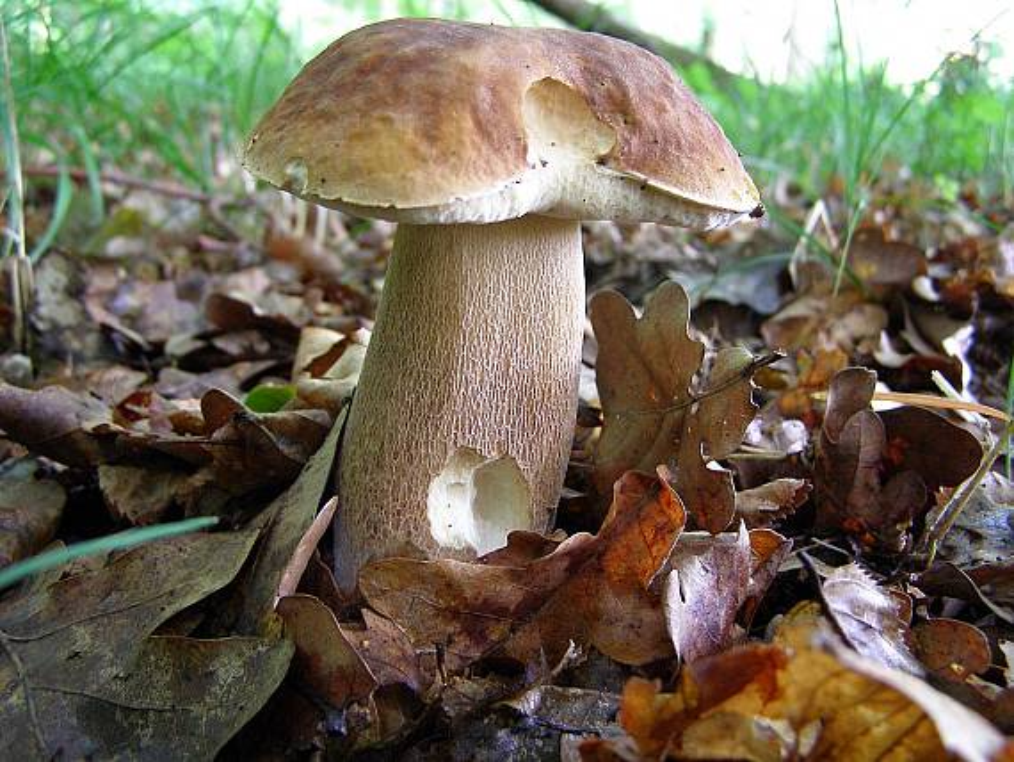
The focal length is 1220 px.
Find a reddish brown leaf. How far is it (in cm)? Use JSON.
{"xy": [545, 590], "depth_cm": 29.8}
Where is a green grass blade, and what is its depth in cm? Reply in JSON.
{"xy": [57, 210], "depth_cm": 46.5}
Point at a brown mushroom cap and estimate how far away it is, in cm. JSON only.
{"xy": [497, 130], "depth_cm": 27.7}
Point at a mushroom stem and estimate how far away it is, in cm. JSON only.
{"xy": [463, 380], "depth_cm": 33.0}
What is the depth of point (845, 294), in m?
0.52
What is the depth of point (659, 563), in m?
0.29
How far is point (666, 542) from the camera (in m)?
0.29
